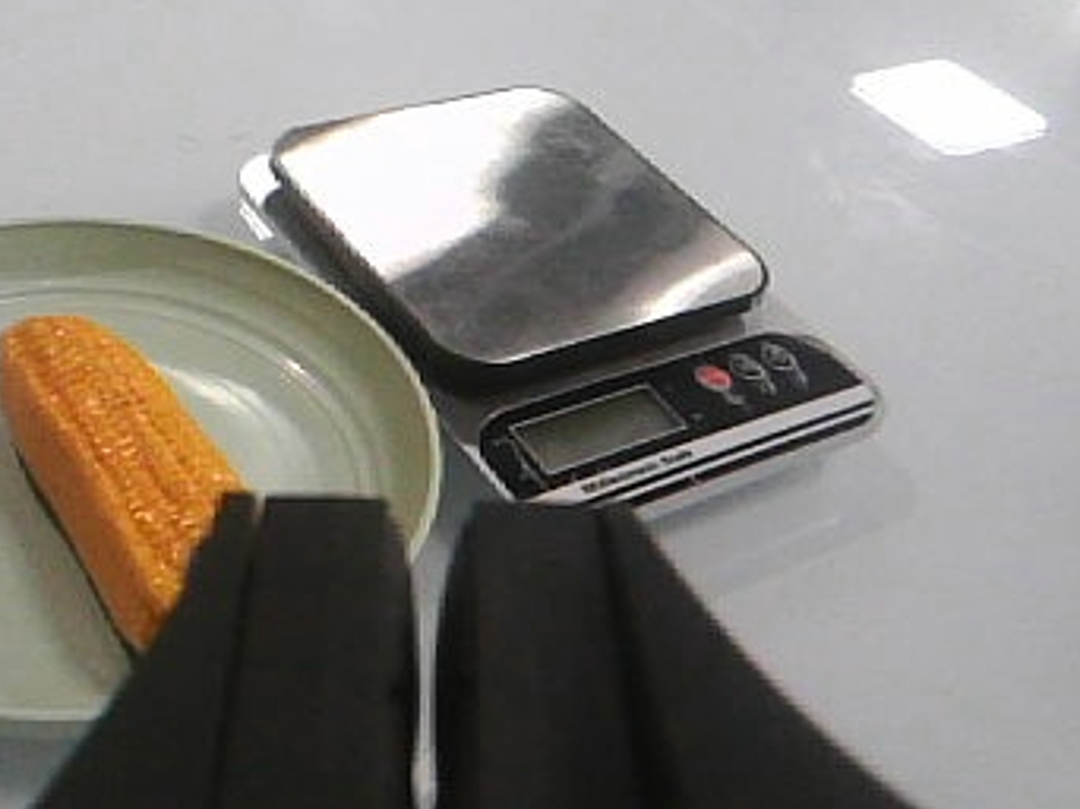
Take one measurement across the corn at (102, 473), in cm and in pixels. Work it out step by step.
True size ≈ 4.3 cm
Opposite edges: (49, 503), (195, 421)
Apparent size = √((195 - 49)² + (503 - 421)²) = 167 px
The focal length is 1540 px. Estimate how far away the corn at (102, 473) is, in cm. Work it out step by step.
Depth = focal length · true size / apparent size = 1540 · 4.3 / 167 = 39.7 cm
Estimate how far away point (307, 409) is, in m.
0.478
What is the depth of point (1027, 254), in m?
0.639
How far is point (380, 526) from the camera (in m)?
0.107
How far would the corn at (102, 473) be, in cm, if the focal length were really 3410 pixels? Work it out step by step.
Depth = focal length · true size / apparent size = 3410 · 4.3 / 167 = 87.8 cm
